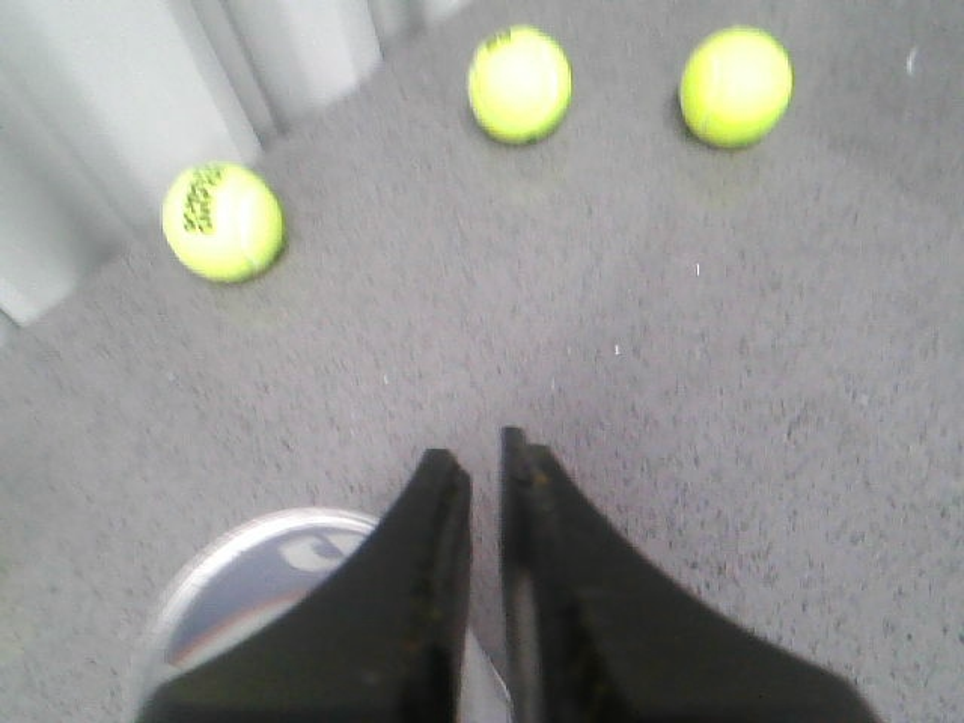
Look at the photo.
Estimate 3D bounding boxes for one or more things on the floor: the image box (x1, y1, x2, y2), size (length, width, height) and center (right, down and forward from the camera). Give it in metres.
1. yellow tennis ball: [161, 163, 285, 282], [0.069, 0.067, 0.063], [-0.157, -0.079, 0.467] m
2. yellow tennis ball: [679, 27, 794, 148], [0.065, 0.052, 0.066], [0.160, -0.168, 0.470] m
3. yellow tennis ball: [467, 26, 572, 143], [0.066, 0.055, 0.067], [0.026, -0.176, 0.492] m

